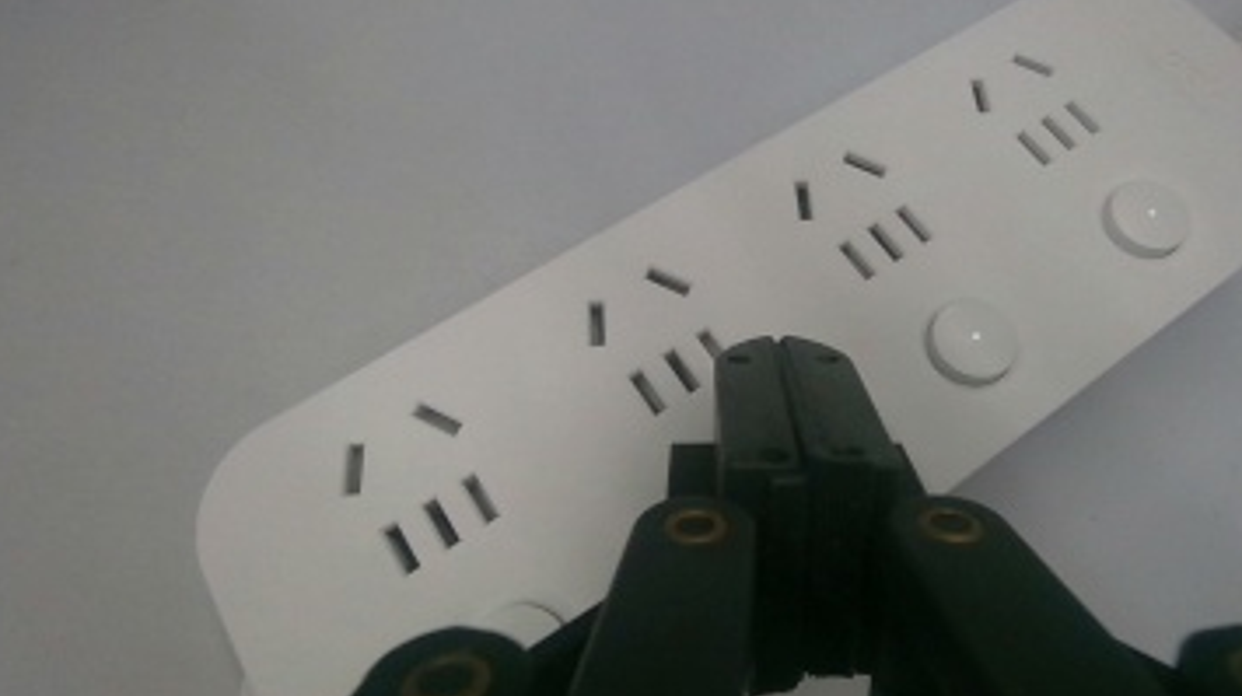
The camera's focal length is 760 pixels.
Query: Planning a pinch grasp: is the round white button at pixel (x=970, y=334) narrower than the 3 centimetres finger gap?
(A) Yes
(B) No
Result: A
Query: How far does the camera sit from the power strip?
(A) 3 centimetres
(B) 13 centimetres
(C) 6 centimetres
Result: B
